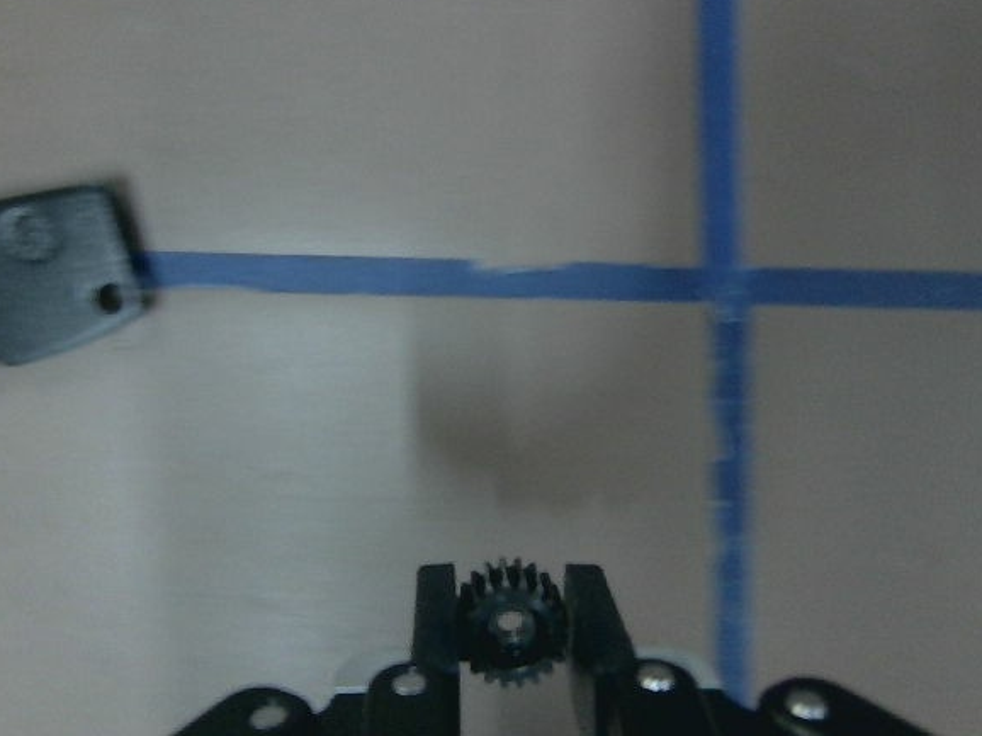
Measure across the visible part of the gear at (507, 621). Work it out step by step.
True size ≈ 1.9 cm
Edges: (459, 621), (566, 621)
Apparent size = 566 - 459 = 107 px
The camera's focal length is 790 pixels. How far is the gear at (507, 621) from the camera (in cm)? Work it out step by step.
Distance from the camera = focal length * true size / apparent size = 790 * 1.9 / 107 = 14.0 cm
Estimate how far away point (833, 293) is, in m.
0.20
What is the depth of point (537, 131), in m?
0.20
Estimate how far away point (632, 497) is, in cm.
21.2
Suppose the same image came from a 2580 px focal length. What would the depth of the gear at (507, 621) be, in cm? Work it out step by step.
Distance from the camera = focal length * true size / apparent size = 2580 * 1.9 / 107 = 45.8 cm
